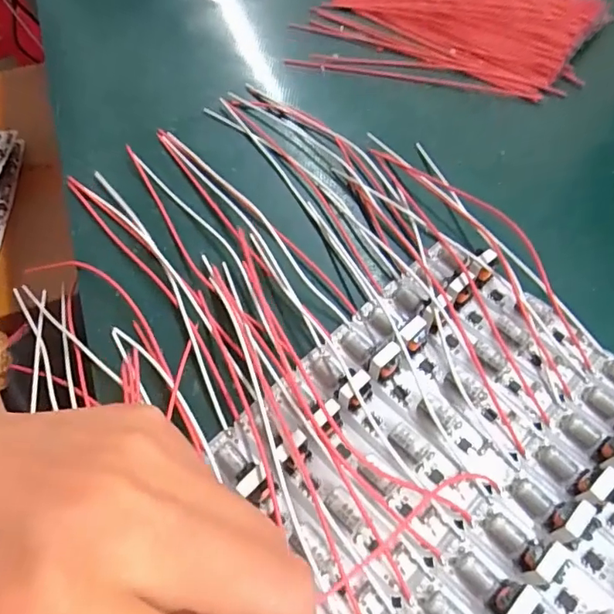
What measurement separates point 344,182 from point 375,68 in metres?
0.088

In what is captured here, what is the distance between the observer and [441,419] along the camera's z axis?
0.173m

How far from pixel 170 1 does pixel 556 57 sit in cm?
29.2

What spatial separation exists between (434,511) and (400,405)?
0.119 feet

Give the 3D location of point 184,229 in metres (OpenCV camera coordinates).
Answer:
(-0.055, -0.035, 0.232)

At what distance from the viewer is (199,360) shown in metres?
0.193

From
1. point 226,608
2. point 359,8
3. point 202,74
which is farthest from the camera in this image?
point 202,74

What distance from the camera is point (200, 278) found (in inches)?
8.31

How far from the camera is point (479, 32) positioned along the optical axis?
0.279 metres

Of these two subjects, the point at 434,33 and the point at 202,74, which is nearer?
the point at 434,33

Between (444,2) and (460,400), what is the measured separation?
0.233 m

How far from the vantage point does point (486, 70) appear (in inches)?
10.80

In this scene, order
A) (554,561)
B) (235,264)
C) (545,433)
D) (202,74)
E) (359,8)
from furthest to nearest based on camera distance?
(202,74), (359,8), (235,264), (545,433), (554,561)

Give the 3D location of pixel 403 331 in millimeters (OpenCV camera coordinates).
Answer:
(34, 9, 184)

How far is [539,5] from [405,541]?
0.919ft

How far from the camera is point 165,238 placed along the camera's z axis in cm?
22.7

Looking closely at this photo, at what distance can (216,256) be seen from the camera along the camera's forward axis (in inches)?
8.62

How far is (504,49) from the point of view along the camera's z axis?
0.274 meters

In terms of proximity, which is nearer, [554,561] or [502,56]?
[554,561]

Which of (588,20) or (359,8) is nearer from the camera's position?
(588,20)

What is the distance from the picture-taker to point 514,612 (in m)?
0.140

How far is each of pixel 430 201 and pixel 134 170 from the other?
5.67 inches

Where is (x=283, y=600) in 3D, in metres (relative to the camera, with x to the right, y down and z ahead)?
(-0.005, 0.063, 0.112)
